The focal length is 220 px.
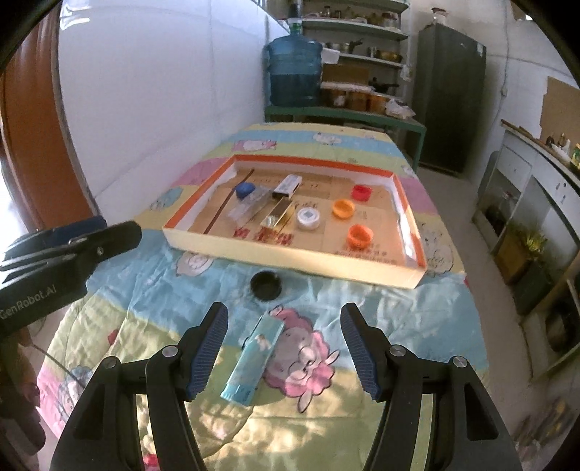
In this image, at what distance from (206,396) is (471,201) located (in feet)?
6.81

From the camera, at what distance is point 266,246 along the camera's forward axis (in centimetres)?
21.5

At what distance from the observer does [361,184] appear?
1.199 ft

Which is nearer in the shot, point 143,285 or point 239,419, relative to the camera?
point 239,419

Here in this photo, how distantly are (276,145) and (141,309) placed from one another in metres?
0.47

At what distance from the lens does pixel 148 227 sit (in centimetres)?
29.1

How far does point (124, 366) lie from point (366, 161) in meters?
0.52

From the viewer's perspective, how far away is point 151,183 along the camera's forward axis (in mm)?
344

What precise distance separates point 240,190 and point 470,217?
165.3 cm

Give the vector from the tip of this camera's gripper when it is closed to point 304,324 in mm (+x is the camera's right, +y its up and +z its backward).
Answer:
(15, -31, -61)

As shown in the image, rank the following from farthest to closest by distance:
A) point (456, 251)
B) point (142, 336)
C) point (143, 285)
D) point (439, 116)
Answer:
point (439, 116) > point (456, 251) > point (143, 285) > point (142, 336)

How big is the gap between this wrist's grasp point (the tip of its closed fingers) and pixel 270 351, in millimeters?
61

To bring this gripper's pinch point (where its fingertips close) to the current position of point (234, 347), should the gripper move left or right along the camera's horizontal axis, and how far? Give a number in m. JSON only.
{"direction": "left", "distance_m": 0.045}

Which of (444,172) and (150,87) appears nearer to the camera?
(150,87)

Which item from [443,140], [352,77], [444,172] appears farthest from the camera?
[444,172]

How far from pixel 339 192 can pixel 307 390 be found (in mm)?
284

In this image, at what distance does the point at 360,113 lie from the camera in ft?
2.85

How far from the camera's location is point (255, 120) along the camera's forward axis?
2.744ft

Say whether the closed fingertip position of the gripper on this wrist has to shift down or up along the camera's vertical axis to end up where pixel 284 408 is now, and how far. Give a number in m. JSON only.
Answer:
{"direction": "down", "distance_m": 0.085}

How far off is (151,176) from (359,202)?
0.36 metres

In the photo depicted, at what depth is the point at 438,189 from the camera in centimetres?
144.8

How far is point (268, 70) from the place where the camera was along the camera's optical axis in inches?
32.95

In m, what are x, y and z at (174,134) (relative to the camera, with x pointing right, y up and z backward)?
(-0.230, 0.234, -0.376)

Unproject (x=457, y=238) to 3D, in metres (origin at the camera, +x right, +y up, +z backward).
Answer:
(1.010, 0.057, -1.038)

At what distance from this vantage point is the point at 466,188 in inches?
59.17

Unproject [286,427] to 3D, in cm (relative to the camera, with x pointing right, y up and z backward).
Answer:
(0.0, -13.2, -12.6)
